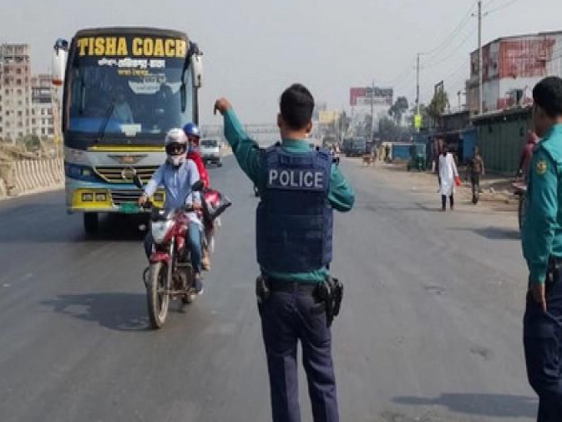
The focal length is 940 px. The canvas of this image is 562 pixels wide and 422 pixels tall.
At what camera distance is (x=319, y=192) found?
13.9 feet

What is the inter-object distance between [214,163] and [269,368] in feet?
204

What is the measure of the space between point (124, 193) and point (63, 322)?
23.3ft

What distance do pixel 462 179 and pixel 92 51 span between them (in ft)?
104

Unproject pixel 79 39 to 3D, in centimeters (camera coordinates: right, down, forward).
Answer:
(-341, -290, 1597)

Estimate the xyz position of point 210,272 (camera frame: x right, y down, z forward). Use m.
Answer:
(-0.89, 0.79, 11.96)

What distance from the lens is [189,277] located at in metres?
9.19

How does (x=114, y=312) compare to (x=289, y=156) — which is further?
(x=114, y=312)

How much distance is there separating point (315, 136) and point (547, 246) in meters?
1.42

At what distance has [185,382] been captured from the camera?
252 inches

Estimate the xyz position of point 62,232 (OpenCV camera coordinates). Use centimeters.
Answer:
(-410, 40, 1751)

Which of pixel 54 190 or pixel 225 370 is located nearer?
pixel 225 370

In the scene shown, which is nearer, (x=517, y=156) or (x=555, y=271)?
(x=555, y=271)

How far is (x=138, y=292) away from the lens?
33.8 feet

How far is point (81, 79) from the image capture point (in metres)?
15.8

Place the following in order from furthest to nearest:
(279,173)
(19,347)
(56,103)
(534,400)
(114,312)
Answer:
(56,103) > (114,312) > (19,347) > (534,400) > (279,173)

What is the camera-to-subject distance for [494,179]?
44.8 meters

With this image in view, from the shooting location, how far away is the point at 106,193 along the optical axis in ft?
50.7

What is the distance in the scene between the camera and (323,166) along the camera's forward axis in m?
4.26

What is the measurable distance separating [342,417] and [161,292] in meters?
3.19

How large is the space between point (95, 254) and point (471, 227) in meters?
8.62

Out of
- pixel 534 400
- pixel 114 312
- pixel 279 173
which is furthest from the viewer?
pixel 114 312

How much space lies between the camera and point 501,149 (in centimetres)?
4944
